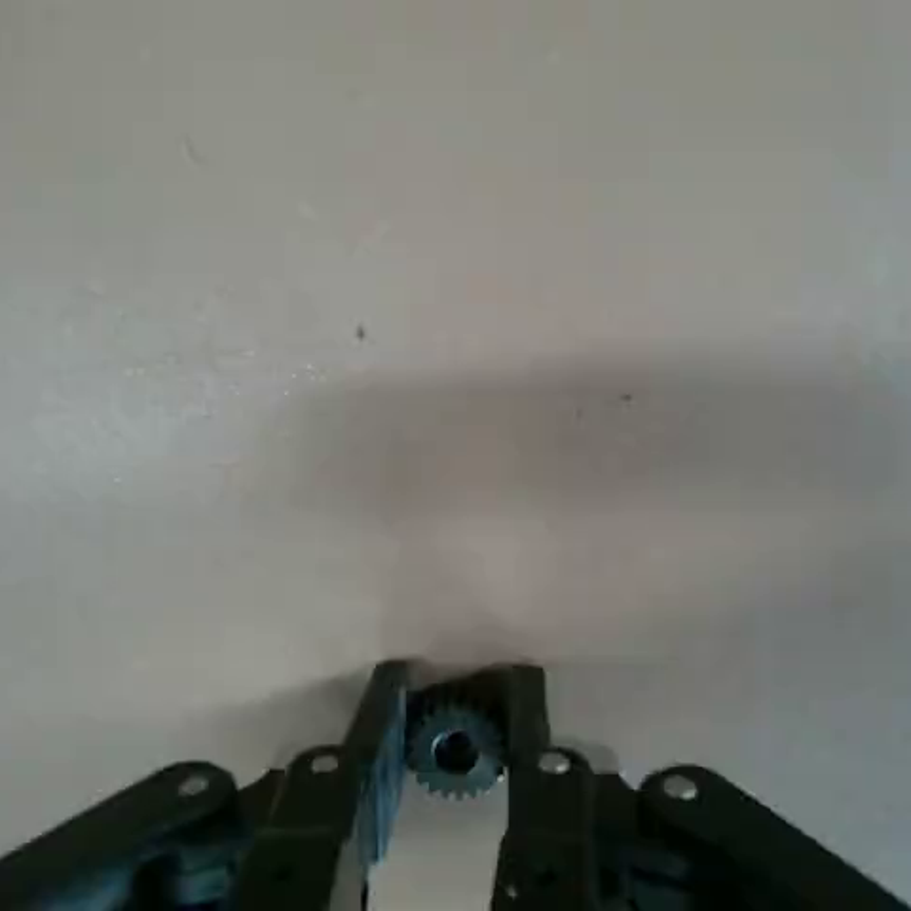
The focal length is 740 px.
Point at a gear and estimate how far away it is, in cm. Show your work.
Position in the image: (452, 739)
Endpoints: (455, 701), (455, 798)
Size in the image = 798 - 701 = 97 px
Real size: about 2.0 cm
Distance = focal length * real size / size in the image = 740 * 2.0 / 97 = 15.3 cm
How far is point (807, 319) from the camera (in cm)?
15.8
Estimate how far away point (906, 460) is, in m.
0.160
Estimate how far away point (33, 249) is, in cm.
15.2
